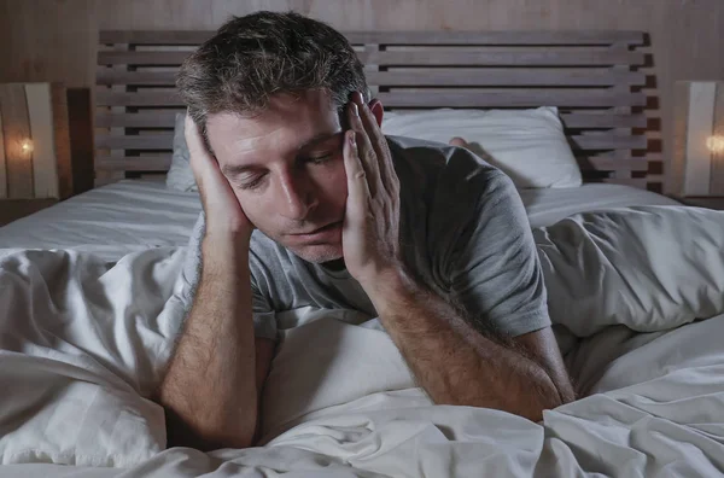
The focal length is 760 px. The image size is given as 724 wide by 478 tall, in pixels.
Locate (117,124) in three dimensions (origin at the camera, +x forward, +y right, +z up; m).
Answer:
(3.35, -1.07, 0.50)

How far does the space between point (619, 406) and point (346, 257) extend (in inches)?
16.0

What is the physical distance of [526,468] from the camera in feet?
2.47

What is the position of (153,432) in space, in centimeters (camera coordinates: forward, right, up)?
(89, -24, -23)

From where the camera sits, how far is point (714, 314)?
1.33m

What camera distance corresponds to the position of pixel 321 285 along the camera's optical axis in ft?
4.18

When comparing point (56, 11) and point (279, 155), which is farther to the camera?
point (56, 11)

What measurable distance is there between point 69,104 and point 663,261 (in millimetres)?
2954

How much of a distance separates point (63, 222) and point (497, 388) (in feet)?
5.63

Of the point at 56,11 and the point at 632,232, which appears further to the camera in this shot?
the point at 56,11

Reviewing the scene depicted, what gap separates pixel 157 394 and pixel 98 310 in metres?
0.20

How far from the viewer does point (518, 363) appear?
3.32ft

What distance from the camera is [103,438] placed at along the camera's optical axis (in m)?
0.85

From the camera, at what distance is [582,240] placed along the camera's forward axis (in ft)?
4.55

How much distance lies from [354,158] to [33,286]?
21.2 inches

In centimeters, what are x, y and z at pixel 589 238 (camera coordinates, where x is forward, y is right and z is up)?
(138, 41, 0)

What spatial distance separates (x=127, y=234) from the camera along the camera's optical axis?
2.17 metres

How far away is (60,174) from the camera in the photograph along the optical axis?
3406 millimetres

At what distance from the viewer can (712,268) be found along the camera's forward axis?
132cm

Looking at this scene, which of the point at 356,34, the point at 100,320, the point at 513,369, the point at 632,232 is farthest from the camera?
the point at 356,34

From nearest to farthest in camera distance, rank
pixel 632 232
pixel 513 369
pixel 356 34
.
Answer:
pixel 513 369
pixel 632 232
pixel 356 34

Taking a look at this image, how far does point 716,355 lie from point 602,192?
5.60 feet

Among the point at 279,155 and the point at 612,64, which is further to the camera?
the point at 612,64
